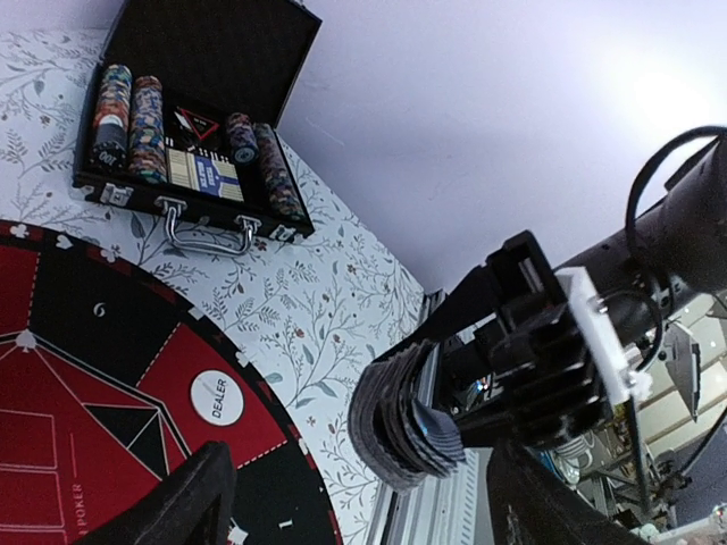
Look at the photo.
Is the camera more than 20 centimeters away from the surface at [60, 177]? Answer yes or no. yes
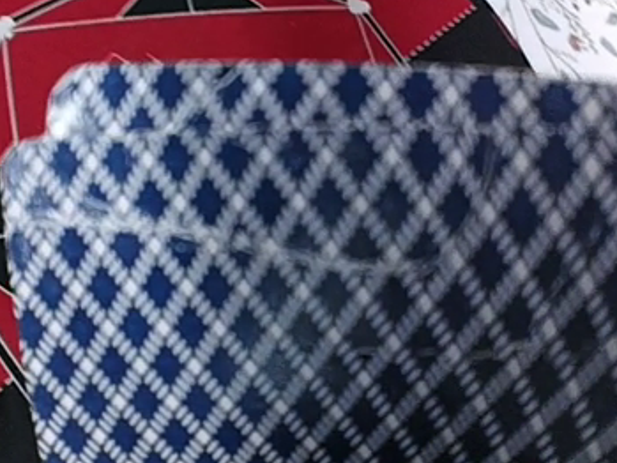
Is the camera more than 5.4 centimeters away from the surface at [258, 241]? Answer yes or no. no
